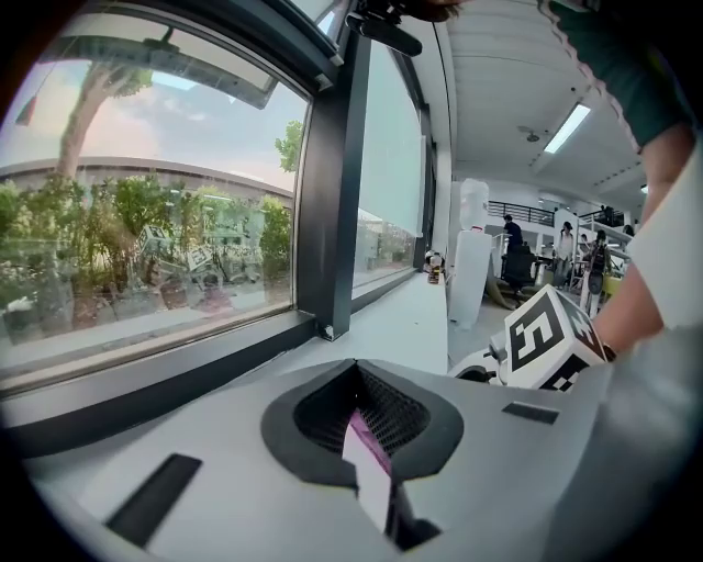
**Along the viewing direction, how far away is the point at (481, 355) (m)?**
0.163 meters

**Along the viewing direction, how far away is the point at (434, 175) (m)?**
2.227 meters

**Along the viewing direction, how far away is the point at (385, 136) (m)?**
0.694 meters

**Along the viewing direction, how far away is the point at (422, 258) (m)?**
1.750 meters

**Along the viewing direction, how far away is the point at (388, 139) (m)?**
0.733 meters

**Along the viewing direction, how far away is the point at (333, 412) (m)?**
0.076 meters

